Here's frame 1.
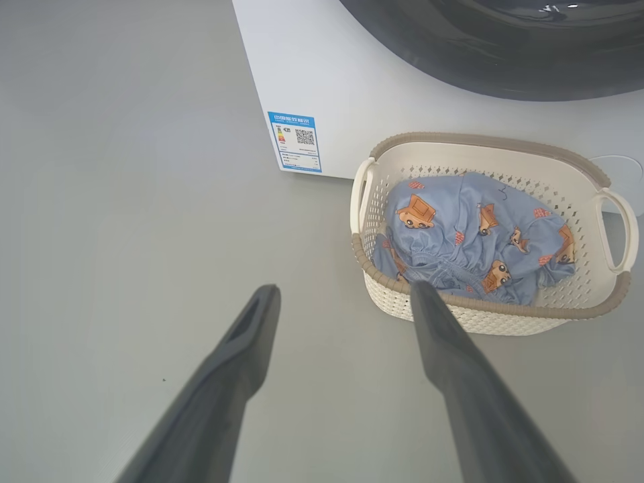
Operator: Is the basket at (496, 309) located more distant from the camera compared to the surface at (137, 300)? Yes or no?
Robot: no
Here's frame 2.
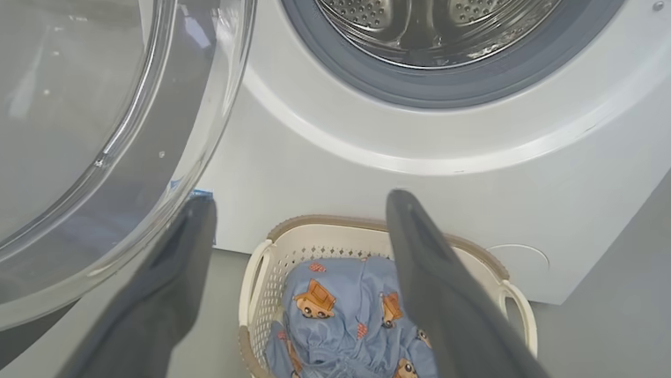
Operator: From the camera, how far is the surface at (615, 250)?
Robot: 30.4 inches
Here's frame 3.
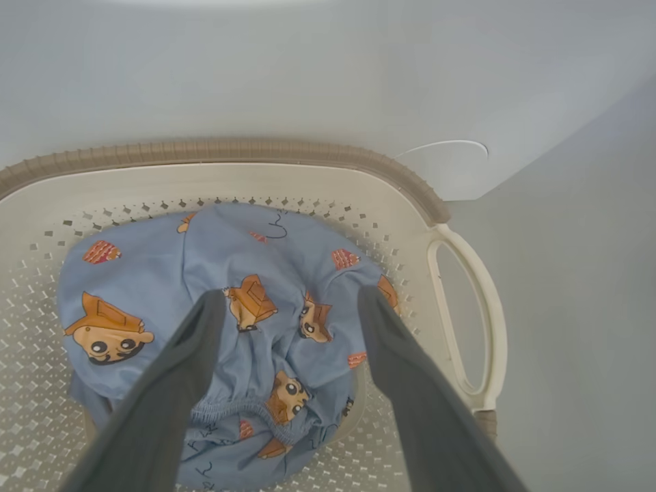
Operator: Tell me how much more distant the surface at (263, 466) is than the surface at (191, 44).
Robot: 3.3 inches
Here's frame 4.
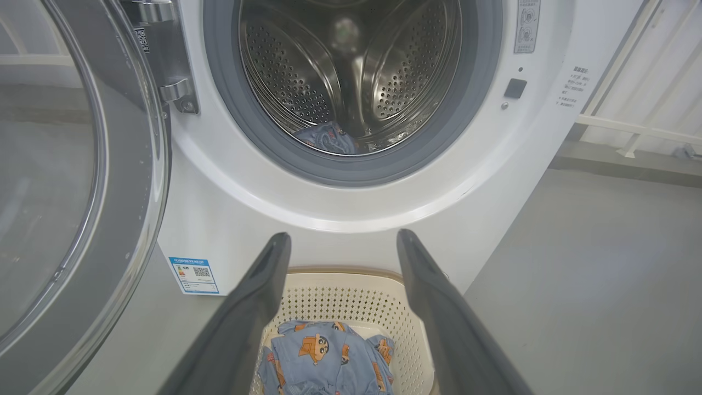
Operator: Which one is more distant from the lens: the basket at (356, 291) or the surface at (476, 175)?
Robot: the basket at (356, 291)
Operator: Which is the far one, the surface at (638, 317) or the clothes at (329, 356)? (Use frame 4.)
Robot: the surface at (638, 317)
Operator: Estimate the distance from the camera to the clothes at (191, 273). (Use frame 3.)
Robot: 7.6 inches
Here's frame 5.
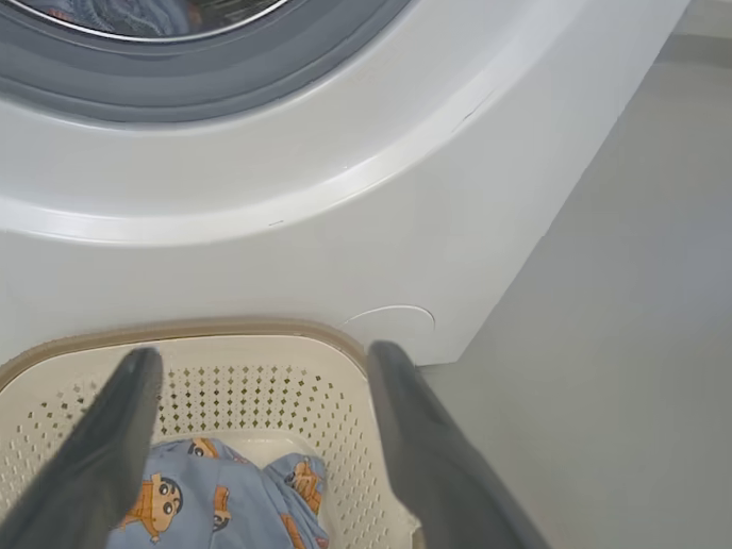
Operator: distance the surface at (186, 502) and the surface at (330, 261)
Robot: 8.0 inches
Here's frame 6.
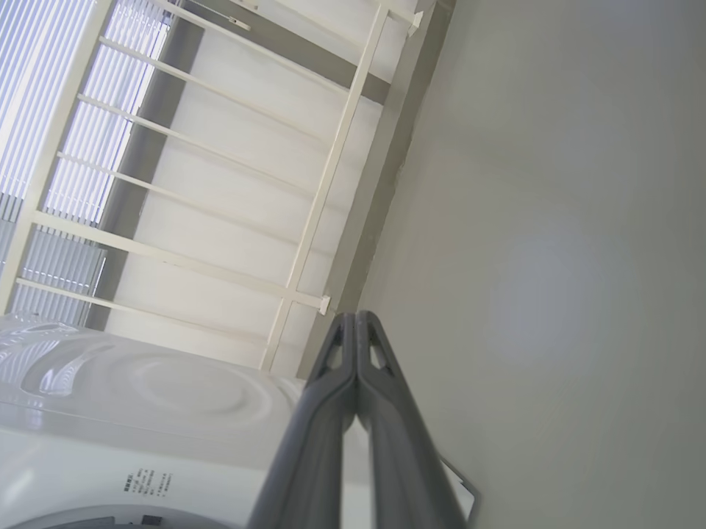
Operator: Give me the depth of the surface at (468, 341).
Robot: 27.7 inches
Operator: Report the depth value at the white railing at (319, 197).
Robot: 50.0 inches
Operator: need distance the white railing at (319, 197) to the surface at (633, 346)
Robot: 39.5 inches
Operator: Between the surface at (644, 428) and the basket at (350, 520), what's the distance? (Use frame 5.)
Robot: 13.7 inches
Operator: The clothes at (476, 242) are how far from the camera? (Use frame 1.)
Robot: 15.3 inches
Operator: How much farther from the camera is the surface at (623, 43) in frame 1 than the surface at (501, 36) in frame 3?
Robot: 2.8 inches
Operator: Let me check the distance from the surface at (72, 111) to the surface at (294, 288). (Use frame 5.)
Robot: 7.8 inches
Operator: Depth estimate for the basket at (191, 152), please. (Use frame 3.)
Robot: 7.6 inches
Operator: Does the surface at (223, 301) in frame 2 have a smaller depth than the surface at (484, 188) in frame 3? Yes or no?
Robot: no
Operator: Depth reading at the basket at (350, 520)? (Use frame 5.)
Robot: 15.9 inches
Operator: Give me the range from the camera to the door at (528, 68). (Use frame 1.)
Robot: 10.7 inches
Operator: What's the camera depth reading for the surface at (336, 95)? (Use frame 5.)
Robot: 11.7 inches
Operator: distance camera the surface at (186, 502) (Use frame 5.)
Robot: 14.3 inches
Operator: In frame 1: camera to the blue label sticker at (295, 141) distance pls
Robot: 19.2 inches
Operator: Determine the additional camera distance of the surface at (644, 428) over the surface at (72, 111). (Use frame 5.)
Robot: 13.3 inches
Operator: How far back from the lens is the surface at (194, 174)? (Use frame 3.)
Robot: 7.9 inches
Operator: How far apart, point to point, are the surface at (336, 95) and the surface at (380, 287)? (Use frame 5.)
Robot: 6.6 inches
